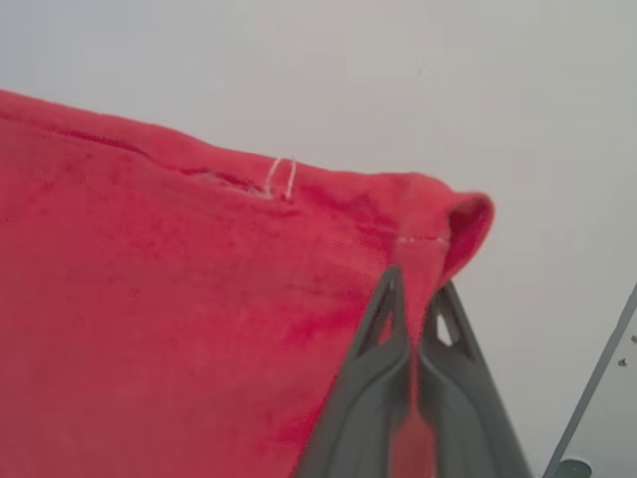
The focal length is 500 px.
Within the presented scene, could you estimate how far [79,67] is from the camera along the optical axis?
0.514 meters

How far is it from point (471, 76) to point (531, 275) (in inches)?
7.26

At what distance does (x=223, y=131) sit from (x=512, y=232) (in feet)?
0.919

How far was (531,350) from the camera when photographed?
0.465 metres

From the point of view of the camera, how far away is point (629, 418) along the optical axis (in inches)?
20.62

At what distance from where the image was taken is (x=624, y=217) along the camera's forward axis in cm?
36.3

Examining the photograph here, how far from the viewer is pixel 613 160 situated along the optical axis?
0.347m

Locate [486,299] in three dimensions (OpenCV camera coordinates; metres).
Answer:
(0.159, 0.057, 0.456)

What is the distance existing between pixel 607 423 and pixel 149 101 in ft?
1.988

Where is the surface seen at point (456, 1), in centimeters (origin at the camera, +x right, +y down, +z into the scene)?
(9.8, -17.1, 34.4)

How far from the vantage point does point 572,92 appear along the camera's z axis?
338 mm

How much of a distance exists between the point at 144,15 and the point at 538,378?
1.634ft

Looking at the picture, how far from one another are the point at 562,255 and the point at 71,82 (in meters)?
0.491

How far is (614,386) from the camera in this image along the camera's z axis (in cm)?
51.6

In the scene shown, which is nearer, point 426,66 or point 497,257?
point 426,66

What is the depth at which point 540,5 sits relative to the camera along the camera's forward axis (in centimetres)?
32.0

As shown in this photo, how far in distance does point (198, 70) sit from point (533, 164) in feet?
0.986

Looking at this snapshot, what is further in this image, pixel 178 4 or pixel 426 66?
pixel 178 4

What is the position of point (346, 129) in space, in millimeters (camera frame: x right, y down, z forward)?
(25, -95, 431)

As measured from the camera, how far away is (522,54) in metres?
0.341
